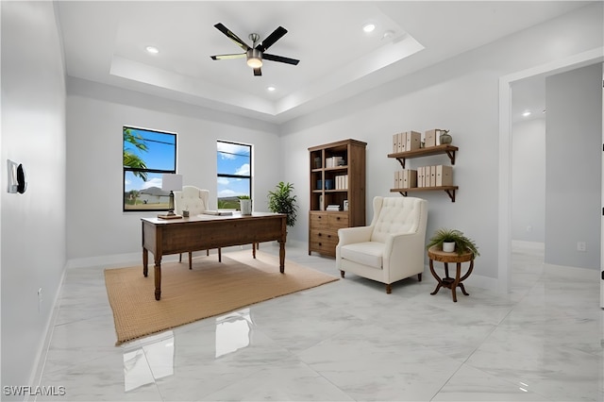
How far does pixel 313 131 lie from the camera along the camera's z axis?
18.3 feet

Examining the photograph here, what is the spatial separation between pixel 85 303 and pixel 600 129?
20.1 ft

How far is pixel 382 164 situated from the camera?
435cm

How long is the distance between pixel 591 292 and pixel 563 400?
93.9 inches

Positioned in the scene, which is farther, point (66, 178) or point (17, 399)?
point (66, 178)

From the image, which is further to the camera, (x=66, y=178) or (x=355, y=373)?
(x=66, y=178)

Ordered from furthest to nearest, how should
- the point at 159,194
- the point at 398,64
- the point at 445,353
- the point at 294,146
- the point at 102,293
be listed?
1. the point at 294,146
2. the point at 159,194
3. the point at 398,64
4. the point at 102,293
5. the point at 445,353

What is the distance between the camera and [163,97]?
4.85 m

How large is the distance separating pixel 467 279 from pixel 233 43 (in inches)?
165

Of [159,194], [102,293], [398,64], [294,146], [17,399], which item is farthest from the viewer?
[294,146]

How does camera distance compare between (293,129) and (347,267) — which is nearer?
(347,267)

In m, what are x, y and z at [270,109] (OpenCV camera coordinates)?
(-0.65, -1.88, 5.82)

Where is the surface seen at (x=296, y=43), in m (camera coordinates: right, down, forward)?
(-0.07, -2.08, 3.74)

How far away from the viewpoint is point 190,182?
202 inches

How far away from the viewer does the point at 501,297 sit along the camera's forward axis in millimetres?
2873

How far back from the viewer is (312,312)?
2492mm

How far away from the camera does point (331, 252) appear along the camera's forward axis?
463 cm

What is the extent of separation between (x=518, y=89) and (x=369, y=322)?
4532mm

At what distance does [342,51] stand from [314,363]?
3.82 m

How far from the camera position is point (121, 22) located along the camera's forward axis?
3.22 metres

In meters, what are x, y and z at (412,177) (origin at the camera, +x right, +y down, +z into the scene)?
(1.48, -0.31, 3.75)

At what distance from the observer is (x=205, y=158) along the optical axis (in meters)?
5.30

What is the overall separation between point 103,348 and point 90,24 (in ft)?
10.1
